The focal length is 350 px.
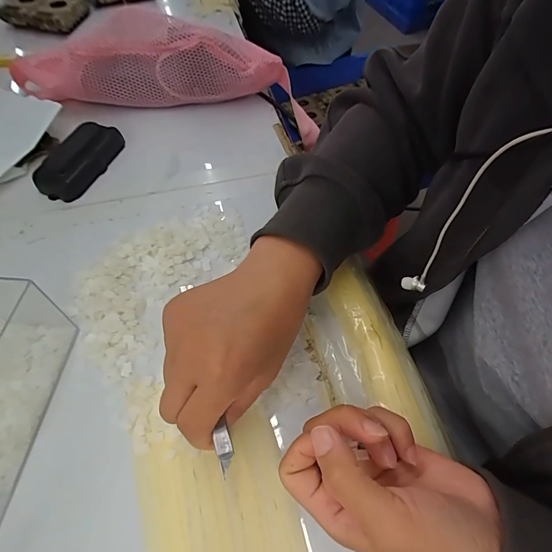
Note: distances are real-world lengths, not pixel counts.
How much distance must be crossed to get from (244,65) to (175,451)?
1.425 ft

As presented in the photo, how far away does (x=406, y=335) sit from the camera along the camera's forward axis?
36.4 cm

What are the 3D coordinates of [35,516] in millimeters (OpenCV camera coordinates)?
(-164, 166, 238)

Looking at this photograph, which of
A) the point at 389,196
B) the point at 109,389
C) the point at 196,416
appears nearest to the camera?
the point at 196,416

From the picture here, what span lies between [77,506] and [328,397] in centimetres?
19.6

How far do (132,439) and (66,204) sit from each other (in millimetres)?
262

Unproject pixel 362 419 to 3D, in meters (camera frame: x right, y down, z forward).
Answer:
(0.053, 0.088, 0.203)

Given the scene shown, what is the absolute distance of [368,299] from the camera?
1.054 ft

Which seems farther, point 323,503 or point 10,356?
point 10,356

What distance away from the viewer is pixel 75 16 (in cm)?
59.1

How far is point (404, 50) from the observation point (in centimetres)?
34.1

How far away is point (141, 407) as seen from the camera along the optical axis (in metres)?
0.280

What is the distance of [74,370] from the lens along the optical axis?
0.297m

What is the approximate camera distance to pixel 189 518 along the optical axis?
0.232 meters

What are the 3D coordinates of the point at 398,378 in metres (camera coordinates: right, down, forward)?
(0.100, 0.085, 0.272)

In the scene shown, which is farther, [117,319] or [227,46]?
[227,46]

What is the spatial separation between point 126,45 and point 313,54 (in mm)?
526

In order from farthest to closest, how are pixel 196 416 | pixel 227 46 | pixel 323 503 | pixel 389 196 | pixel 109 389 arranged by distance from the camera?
pixel 227 46
pixel 389 196
pixel 109 389
pixel 196 416
pixel 323 503

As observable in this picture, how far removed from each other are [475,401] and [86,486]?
1.084 ft

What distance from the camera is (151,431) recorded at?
0.269 meters

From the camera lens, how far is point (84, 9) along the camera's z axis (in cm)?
60.4

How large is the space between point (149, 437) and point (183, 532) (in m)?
0.072

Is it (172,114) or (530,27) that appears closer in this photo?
(530,27)
